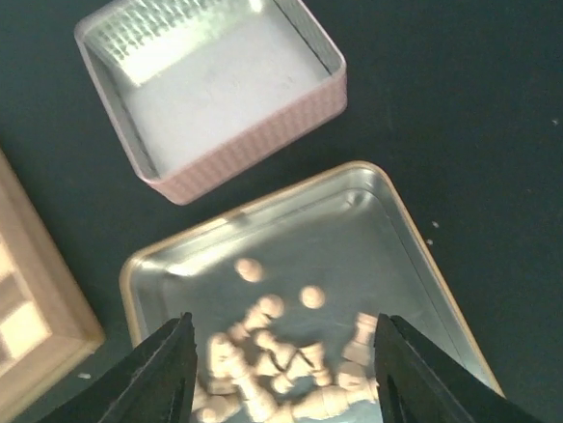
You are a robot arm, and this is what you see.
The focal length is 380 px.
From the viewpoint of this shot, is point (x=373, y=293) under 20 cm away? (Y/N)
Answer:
N
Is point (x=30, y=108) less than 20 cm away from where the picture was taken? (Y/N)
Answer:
N
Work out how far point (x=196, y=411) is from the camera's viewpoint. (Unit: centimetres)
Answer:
about 25.8 cm
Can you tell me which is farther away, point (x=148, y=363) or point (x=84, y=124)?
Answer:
point (x=84, y=124)
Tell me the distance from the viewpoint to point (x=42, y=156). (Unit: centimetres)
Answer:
about 34.6 cm
